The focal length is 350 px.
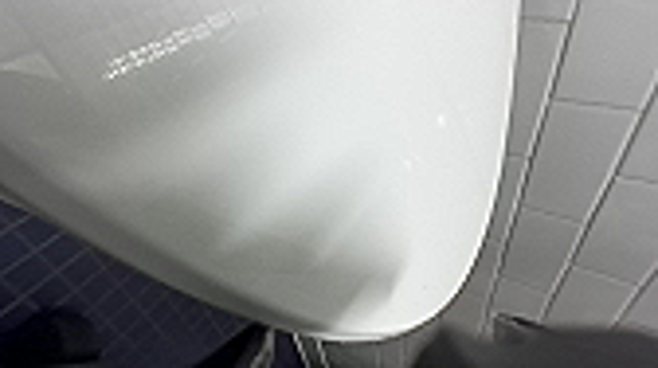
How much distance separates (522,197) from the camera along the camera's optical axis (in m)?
0.486

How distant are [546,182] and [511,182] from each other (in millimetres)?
41

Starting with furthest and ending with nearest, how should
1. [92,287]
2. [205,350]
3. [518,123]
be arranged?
1. [205,350]
2. [92,287]
3. [518,123]

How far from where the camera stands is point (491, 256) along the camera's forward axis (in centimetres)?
57.3

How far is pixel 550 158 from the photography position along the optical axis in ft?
1.392

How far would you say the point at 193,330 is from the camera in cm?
85.3

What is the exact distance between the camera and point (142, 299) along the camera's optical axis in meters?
0.705

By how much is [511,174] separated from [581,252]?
0.152 meters

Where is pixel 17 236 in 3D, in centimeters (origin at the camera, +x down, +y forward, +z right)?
(6.2, 49.9, -43.9)

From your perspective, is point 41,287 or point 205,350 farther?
point 205,350

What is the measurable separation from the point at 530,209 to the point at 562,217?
0.125 ft

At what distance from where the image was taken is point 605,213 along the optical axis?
0.425 m

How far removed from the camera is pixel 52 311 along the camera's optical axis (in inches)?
22.18

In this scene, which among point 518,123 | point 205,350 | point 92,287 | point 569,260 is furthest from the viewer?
point 205,350

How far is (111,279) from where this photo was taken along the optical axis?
2.092 feet

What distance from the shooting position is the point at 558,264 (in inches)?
20.40

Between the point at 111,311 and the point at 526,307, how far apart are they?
2.455ft

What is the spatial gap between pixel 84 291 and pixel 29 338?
97 millimetres

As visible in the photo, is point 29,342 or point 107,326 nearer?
point 29,342

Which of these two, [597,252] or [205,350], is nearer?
[597,252]

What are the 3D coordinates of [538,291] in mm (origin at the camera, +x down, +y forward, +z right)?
(159, 567, 349)

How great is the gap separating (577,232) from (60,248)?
2.508 feet

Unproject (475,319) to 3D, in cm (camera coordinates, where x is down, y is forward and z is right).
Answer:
(24.6, 68.6, 29.8)
